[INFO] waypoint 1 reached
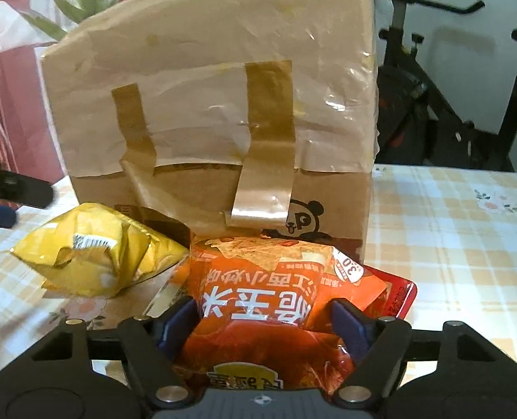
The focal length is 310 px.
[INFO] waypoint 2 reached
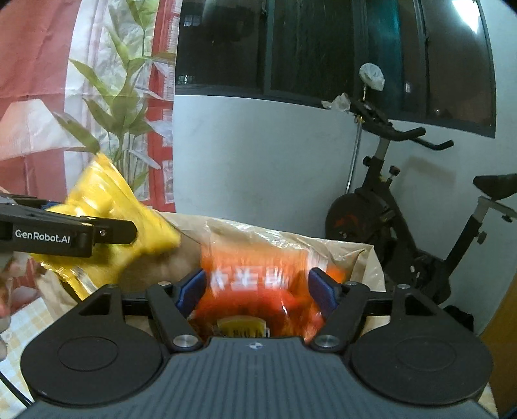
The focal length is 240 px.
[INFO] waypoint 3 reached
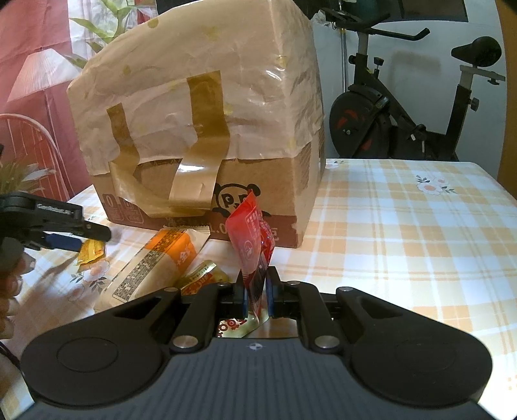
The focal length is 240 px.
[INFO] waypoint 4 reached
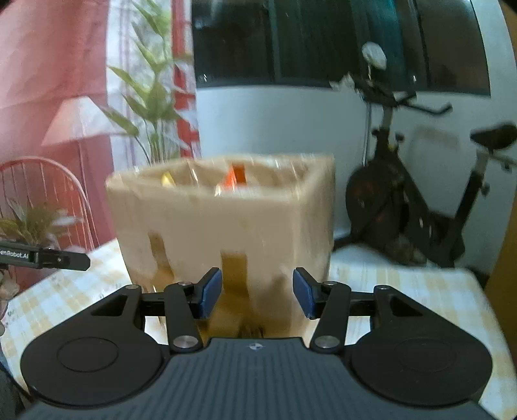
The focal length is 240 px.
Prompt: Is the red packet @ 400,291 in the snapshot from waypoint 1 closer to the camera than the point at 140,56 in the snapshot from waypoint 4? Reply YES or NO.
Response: YES.

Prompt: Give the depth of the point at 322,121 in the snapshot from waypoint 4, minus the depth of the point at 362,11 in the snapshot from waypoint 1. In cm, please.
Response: 123.0 cm.

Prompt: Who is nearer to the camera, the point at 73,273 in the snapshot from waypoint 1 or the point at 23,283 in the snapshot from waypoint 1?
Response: The point at 73,273 in the snapshot from waypoint 1.

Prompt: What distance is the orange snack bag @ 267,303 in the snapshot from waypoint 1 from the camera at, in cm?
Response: Approx. 10.9 cm.

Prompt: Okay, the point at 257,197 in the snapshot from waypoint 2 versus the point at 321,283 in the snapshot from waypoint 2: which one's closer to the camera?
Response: The point at 321,283 in the snapshot from waypoint 2.

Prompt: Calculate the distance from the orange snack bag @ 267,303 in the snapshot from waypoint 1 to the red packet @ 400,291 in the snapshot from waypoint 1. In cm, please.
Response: Approx. 11.2 cm.

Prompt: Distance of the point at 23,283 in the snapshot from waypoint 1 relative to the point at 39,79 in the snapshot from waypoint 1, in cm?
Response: Approx. 47.2 cm.

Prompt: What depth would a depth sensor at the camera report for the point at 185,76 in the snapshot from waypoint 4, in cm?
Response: Approx. 77.8 cm.

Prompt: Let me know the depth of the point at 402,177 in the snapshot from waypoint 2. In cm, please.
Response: Approx. 118.1 cm.

